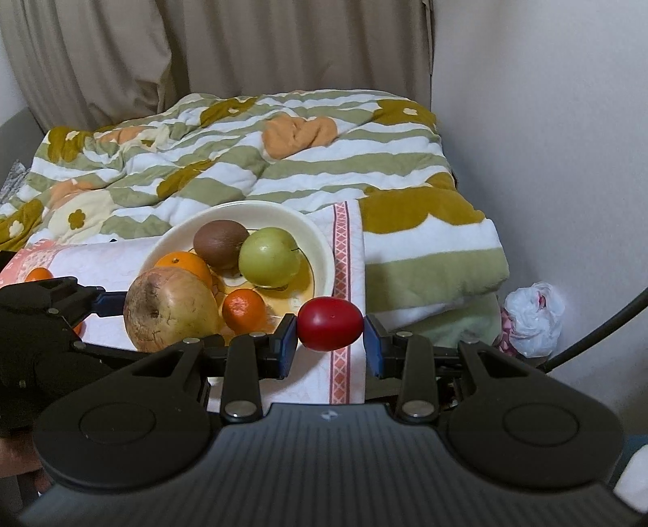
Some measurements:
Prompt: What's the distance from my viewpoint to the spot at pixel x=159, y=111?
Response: 1164 mm.

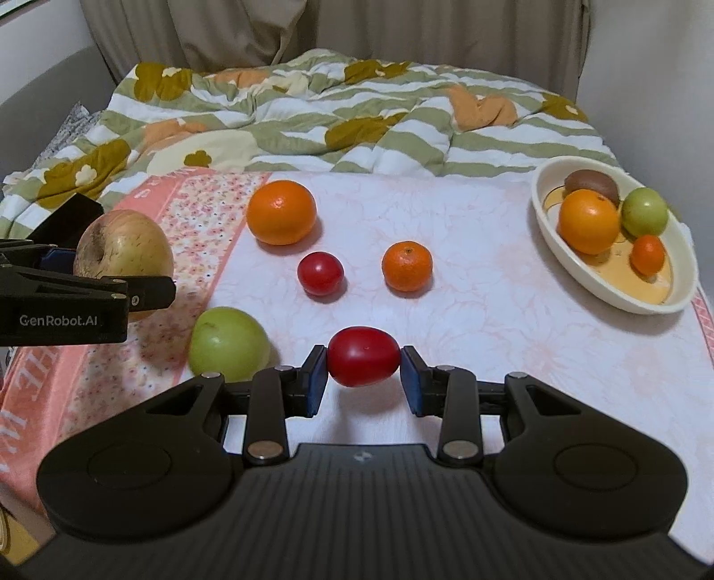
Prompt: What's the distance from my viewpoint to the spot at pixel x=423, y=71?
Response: 945 mm.

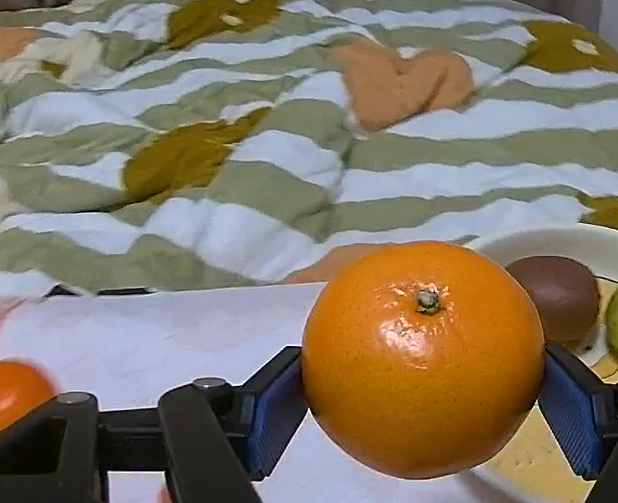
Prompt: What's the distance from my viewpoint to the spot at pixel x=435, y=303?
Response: 121 mm.

